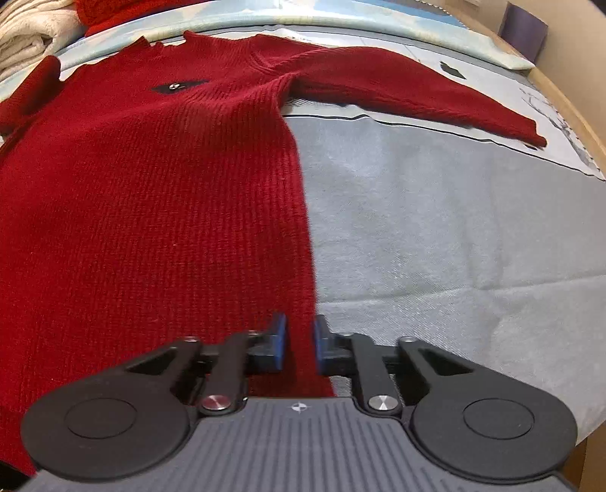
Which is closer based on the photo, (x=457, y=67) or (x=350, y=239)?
(x=350, y=239)

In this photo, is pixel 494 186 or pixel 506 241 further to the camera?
pixel 494 186

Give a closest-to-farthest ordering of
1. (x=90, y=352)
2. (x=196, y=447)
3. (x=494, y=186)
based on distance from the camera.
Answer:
(x=196, y=447), (x=90, y=352), (x=494, y=186)

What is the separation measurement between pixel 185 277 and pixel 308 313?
83mm

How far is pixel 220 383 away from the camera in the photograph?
6.5cm

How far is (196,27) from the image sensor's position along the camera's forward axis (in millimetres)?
422

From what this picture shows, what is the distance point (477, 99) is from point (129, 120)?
0.476 m

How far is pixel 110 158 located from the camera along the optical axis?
0.218 meters

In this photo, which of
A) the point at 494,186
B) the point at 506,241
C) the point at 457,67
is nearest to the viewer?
the point at 506,241

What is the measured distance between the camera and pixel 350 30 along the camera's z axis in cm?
45.2

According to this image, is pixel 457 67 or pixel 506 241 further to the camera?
pixel 457 67

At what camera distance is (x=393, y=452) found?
42mm

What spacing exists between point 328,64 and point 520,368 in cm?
37.4

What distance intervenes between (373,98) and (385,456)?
0.340 metres

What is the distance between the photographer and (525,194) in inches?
9.98

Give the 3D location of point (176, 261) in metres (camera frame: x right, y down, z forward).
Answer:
(-0.083, 0.005, 0.177)

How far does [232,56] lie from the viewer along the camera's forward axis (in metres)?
0.326

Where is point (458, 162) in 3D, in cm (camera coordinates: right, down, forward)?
(17.2, -9.9, 26.1)

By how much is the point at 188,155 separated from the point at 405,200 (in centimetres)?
19.0

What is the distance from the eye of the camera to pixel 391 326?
0.173 meters

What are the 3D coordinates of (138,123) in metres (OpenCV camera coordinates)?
(-0.169, -0.136, 0.238)

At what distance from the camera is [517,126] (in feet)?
1.031

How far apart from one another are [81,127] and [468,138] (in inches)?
19.13
